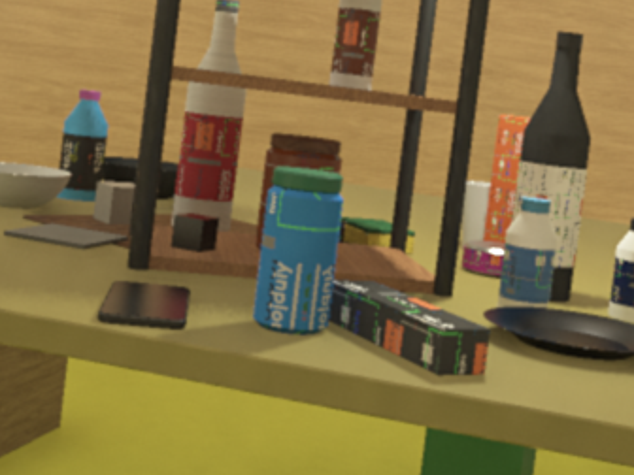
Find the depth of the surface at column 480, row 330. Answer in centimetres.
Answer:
89.4 centimetres
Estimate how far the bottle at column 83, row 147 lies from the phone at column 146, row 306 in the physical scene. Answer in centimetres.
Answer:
72.8 centimetres
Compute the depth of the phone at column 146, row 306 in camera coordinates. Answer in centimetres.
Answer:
96.9 centimetres
